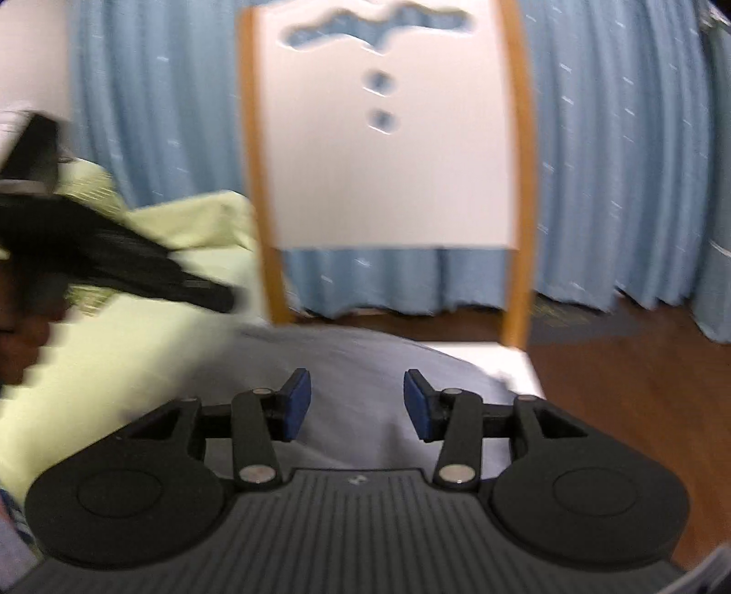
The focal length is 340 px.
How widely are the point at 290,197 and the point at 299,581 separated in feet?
1.38

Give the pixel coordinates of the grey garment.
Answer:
(346, 360)

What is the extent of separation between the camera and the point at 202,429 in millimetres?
79

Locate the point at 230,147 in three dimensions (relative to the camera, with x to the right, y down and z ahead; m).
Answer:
(-0.455, -0.524, 0.986)

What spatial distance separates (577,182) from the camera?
0.96m

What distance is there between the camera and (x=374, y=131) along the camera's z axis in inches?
14.36

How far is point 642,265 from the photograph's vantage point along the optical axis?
3.573ft

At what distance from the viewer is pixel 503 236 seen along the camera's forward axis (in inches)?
15.28

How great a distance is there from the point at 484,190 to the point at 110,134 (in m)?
1.34

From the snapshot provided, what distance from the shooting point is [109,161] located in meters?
0.94

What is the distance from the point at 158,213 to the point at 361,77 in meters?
0.84

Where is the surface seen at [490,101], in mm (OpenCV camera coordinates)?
(142, -234, 322)

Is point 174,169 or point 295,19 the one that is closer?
point 295,19

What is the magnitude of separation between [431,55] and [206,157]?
970 mm

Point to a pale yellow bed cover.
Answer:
[114, 329]

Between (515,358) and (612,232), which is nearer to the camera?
(515,358)

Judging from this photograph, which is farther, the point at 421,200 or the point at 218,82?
the point at 218,82

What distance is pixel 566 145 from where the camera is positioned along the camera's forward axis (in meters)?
0.90

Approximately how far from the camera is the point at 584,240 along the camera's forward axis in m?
1.06
